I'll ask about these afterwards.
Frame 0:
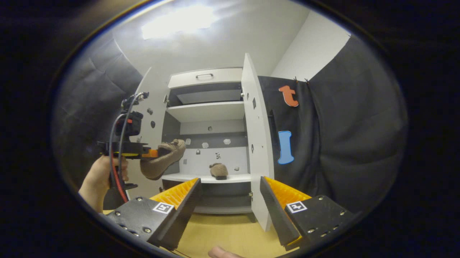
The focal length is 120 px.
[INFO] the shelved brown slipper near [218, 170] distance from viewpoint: 19.5 in
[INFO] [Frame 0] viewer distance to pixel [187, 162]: 30.4 in
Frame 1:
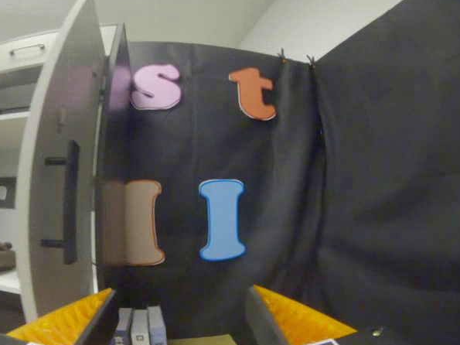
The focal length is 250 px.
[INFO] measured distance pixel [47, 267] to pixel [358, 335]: 11.1 in
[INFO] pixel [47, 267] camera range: 7.6 in
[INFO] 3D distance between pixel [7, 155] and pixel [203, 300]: 35.7 in
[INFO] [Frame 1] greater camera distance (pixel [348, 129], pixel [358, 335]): Pixel [348, 129]
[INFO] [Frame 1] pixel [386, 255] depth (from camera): 24.9 in
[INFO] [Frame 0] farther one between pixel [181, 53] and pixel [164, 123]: Pixel [181, 53]
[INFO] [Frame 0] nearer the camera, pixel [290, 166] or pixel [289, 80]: Pixel [290, 166]
